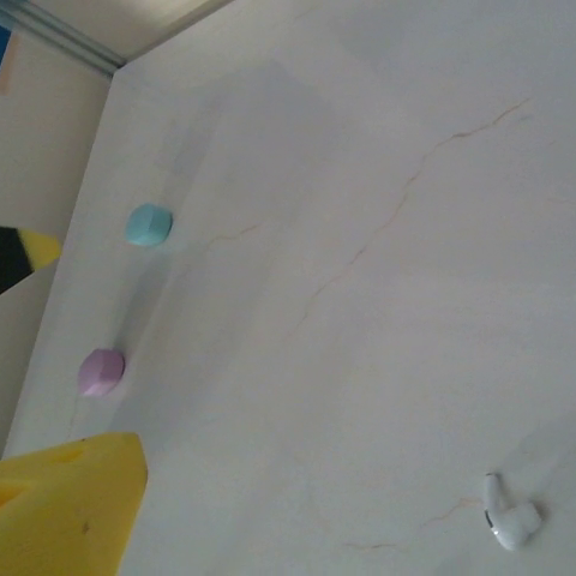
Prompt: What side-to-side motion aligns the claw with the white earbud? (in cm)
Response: 6.8 right

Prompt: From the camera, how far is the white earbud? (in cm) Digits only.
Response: 21.7

